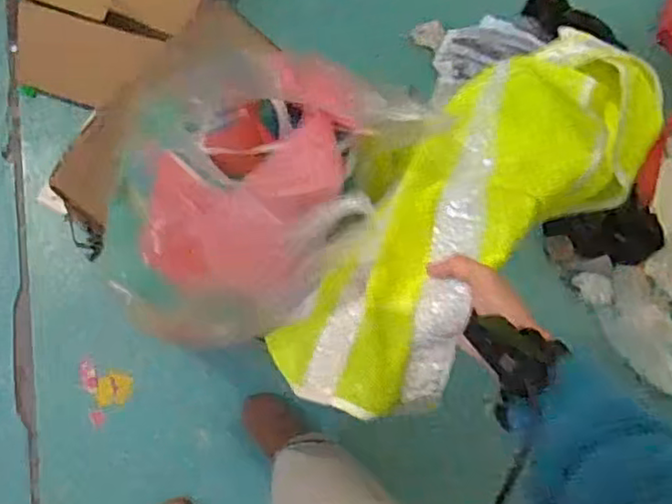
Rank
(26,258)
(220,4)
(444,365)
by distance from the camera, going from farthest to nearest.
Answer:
(26,258) > (220,4) > (444,365)

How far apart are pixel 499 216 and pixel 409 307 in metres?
0.12

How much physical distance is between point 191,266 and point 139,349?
718 mm

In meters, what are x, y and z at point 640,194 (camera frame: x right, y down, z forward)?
(0.640, -0.129, 1.468)

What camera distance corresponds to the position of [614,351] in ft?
4.73

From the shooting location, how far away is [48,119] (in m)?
1.27

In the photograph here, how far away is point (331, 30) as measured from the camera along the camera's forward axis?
1.60 m

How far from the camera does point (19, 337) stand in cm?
121.4

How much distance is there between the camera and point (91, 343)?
124.5 centimetres

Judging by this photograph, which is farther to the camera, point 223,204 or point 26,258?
point 26,258

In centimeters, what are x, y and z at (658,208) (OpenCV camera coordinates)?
(67.3, -9.7, 146.2)

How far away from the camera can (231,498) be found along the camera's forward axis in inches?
49.25

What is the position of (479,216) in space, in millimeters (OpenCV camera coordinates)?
(132, -35, 633)

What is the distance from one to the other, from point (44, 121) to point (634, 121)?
43.02 inches

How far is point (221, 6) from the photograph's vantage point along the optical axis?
3.129 feet

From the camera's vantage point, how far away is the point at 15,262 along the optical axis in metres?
1.31

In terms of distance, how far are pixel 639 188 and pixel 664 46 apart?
32.2cm

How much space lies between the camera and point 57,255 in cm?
125.1

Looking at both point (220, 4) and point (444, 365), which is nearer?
point (444, 365)

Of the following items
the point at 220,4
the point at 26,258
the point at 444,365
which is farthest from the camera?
the point at 26,258

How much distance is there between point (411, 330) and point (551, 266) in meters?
0.90

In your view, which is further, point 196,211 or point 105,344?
point 105,344

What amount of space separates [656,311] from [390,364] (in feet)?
3.46
